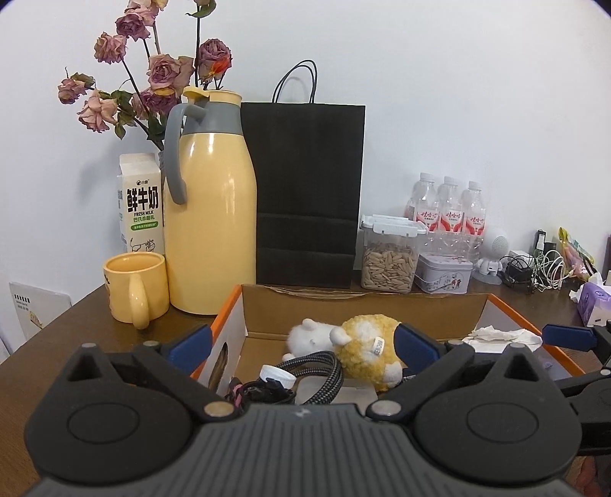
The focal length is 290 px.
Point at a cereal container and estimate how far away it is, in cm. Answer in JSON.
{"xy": [393, 240], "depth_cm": 47.9}
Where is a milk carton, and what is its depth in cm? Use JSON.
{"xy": [141, 218], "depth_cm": 42.8}
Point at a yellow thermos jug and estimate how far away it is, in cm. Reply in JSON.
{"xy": [210, 185], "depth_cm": 34.0}
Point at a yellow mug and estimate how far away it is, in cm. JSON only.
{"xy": [136, 276], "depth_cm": 31.3}
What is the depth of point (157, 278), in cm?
35.0
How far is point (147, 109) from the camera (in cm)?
42.5
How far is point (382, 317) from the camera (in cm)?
21.3
